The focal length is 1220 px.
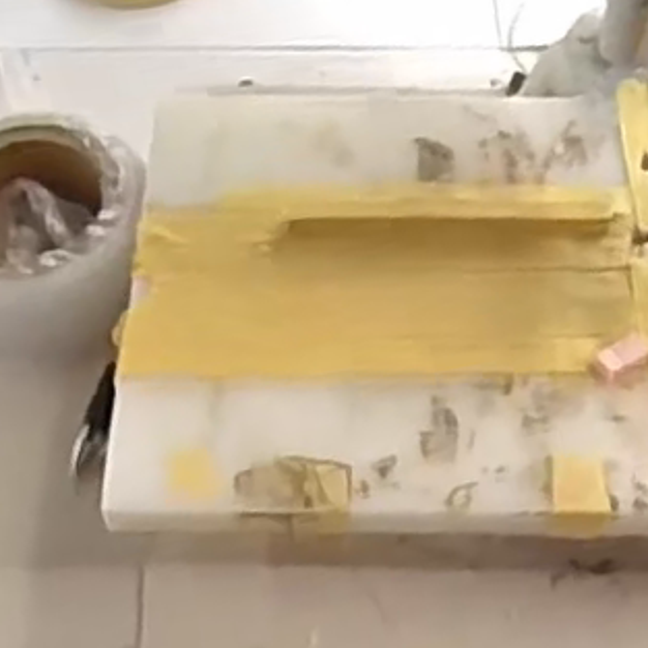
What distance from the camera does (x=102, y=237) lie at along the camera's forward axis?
51.3 centimetres

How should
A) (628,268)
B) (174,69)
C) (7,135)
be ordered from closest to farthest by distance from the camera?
1. (628,268)
2. (7,135)
3. (174,69)

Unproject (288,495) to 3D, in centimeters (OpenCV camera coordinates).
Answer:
(-1.2, 6.1, 43.8)

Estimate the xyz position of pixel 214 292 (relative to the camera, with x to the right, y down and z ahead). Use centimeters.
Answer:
(-4.3, -1.2, 48.2)

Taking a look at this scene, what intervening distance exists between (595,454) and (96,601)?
200mm

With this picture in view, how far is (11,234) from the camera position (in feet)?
1.81

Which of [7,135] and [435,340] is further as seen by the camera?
[7,135]

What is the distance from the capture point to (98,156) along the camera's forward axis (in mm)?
534

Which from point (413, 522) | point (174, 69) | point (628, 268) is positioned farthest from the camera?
point (174, 69)

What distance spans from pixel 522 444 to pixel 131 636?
0.547 feet

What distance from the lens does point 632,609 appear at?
1.561 feet

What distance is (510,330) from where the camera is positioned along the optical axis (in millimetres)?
470

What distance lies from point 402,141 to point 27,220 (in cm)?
17.4

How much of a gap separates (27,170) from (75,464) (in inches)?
5.38

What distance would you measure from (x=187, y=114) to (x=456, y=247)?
135 mm

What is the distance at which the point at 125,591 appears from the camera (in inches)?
18.82

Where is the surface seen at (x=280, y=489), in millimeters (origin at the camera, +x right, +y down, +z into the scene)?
(-15, 59, 439)

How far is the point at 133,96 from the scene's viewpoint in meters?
0.62

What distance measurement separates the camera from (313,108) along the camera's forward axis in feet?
1.74

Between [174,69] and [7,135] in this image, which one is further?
[174,69]

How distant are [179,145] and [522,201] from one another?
0.484 feet

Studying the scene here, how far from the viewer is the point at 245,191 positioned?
1.659 feet
